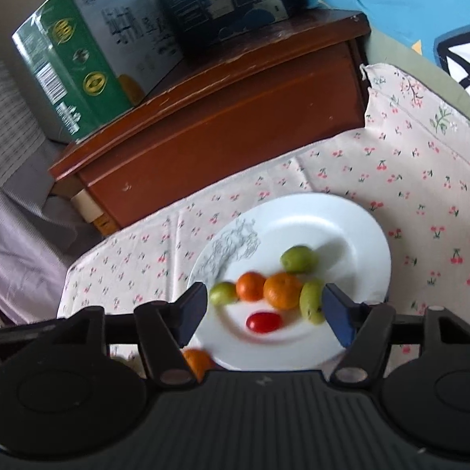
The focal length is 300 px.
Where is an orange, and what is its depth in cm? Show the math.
Position in the image: (281, 290)
Edges: (263, 287), (300, 295)
Apparent size = √((300 - 263)² + (295 - 287)²) = 38 px
Physical size ≈ 3.3 cm
Depth = focal length × physical size / apparent size = 300 × 3.3 / 38 = 26.1 cm
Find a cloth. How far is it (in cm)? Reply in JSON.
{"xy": [468, 252], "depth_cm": 22.4}
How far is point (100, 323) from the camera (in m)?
0.07
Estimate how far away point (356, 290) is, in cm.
24.1
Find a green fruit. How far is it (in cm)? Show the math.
Position in the image: (299, 259)
Edges: (280, 259), (318, 259)
Apparent size = 318 - 280 = 38 px
Physical size ≈ 3.6 cm
Depth = focal length × physical size / apparent size = 300 × 3.6 / 38 = 28.4 cm
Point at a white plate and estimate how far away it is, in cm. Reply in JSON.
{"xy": [350, 243], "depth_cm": 28.2}
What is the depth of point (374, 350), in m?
0.07
